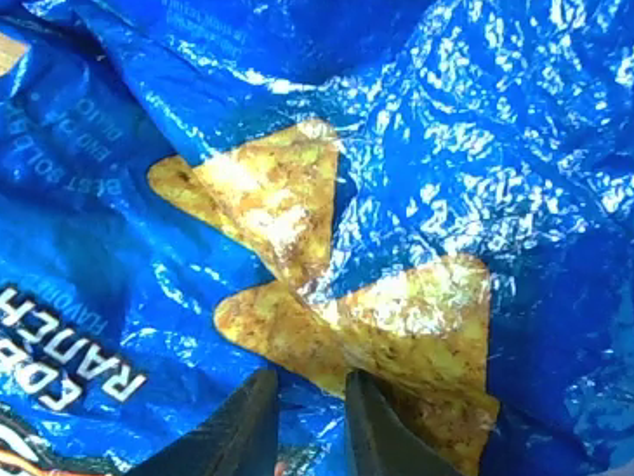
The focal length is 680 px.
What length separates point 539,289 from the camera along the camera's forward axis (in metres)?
0.110

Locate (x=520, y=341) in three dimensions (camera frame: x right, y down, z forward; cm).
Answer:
(3.5, 1.8, 11.3)

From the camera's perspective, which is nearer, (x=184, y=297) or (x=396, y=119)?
(x=396, y=119)

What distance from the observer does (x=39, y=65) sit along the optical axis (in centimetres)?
14.0

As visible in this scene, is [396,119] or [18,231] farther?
[18,231]

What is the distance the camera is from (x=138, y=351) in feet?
0.469

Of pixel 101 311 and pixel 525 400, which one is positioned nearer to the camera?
pixel 525 400

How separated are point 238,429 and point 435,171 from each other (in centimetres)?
5.2

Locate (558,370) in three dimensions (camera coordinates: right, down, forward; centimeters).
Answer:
(4.2, 2.3, 11.4)

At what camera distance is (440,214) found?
4.40 inches

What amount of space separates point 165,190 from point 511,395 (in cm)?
7.9

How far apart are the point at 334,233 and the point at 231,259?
1.09 inches

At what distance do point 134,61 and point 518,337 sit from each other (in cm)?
8.6

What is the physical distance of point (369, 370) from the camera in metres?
0.129

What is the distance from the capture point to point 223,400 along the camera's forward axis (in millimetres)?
144

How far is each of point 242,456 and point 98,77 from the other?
0.085m

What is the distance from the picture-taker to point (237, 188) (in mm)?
124

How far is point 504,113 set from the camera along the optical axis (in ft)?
0.346

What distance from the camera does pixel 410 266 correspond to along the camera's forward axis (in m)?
0.115

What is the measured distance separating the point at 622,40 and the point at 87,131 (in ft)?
0.333

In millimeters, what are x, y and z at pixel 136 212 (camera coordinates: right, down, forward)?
(-37, -5, 143)
